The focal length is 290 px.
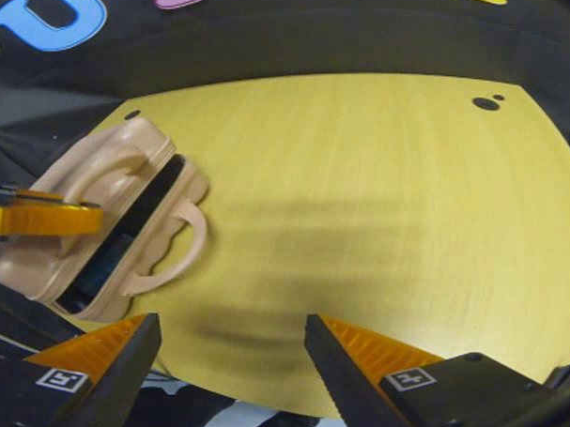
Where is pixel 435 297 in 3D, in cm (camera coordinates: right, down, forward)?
(16.7, 9.5, 25.5)

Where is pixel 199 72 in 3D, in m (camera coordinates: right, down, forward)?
(-0.199, -0.422, 0.629)

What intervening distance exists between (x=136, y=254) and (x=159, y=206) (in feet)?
0.23

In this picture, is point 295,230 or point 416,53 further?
point 416,53

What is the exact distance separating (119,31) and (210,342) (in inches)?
30.56

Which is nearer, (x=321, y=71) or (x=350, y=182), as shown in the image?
(x=350, y=182)

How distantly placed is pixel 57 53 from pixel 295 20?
0.62 metres

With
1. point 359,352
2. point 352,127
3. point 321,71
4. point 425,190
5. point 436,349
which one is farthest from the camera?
point 321,71

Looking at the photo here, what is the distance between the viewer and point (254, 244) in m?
0.34

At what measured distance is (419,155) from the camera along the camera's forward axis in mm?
385

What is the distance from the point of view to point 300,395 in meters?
0.22

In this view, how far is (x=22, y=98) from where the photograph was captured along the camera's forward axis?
1.511ft

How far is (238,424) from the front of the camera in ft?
3.01

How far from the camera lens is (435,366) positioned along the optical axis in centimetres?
7.8

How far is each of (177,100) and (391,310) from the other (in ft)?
2.37

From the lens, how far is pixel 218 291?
0.31 meters

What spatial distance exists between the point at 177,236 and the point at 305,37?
0.53 metres

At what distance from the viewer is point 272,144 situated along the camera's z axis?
0.46 m

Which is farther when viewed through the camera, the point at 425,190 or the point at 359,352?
the point at 425,190

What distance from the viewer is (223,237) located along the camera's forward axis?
0.36 m

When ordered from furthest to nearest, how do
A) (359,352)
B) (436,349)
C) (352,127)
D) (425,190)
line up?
(352,127), (425,190), (436,349), (359,352)

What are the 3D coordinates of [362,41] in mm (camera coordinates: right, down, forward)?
(197, -416, 474)

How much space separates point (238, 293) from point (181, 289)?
0.251 feet
